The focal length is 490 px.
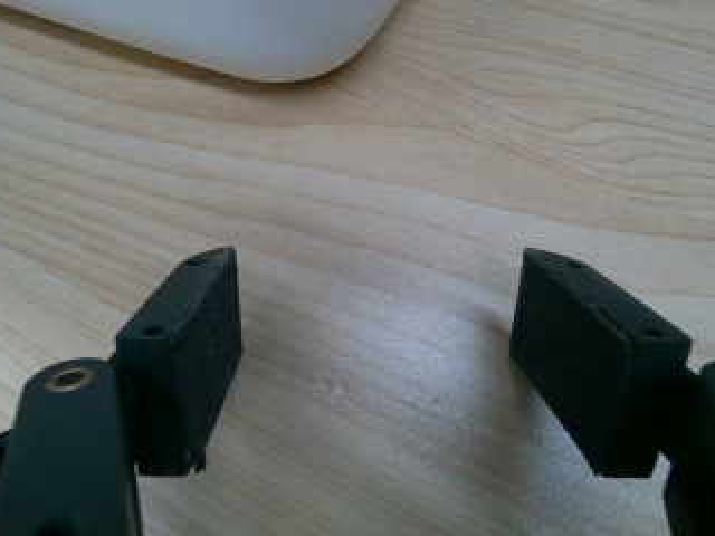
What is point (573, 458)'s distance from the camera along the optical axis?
9.7cm

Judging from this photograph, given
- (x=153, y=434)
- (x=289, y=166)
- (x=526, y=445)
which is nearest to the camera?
(x=153, y=434)

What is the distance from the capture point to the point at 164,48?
0.133 meters

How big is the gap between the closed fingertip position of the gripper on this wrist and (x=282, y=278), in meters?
0.022

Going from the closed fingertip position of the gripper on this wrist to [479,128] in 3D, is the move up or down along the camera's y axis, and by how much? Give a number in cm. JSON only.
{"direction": "up", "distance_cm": 4.6}

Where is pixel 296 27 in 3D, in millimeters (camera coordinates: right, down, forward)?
(-15, -60, 120)

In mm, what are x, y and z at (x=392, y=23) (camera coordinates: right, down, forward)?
(11, -81, 160)

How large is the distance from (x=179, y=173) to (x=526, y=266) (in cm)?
9.1

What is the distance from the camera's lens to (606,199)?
5.06 inches

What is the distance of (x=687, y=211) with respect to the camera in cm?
12.8

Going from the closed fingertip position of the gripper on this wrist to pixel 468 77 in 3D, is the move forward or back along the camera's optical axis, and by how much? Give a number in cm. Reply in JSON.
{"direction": "forward", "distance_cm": 3.7}

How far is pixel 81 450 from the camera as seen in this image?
4.2 centimetres

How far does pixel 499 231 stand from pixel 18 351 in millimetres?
114

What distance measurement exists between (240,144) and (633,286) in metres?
0.106

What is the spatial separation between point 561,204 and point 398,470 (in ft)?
0.258

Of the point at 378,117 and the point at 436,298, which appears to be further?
the point at 378,117

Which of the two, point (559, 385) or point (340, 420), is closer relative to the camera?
point (559, 385)

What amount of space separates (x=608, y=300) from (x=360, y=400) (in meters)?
0.051

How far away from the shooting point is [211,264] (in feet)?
0.254

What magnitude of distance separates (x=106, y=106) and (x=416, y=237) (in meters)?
0.098

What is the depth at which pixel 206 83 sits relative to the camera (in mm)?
144

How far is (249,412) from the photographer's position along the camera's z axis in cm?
9.8

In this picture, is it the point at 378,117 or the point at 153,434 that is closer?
the point at 153,434

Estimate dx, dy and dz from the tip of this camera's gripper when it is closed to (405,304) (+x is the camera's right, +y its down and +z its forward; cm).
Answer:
(0.7, 0.2, -0.1)

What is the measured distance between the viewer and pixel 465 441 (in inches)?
3.84

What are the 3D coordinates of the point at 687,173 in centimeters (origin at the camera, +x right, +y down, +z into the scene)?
(8.9, -2.6, 13.4)

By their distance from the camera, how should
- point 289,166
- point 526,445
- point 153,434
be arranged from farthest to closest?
point 289,166
point 526,445
point 153,434
